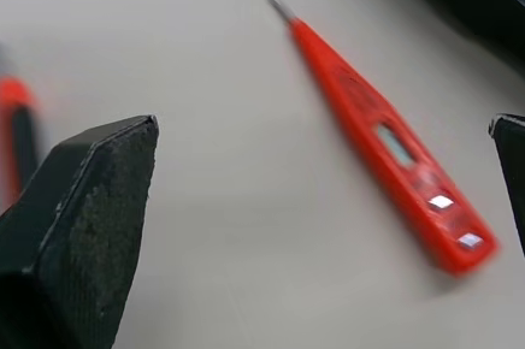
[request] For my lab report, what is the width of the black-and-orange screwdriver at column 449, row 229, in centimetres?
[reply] 2.0 cm.
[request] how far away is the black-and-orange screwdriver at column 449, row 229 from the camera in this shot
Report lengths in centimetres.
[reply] 15.7 cm.
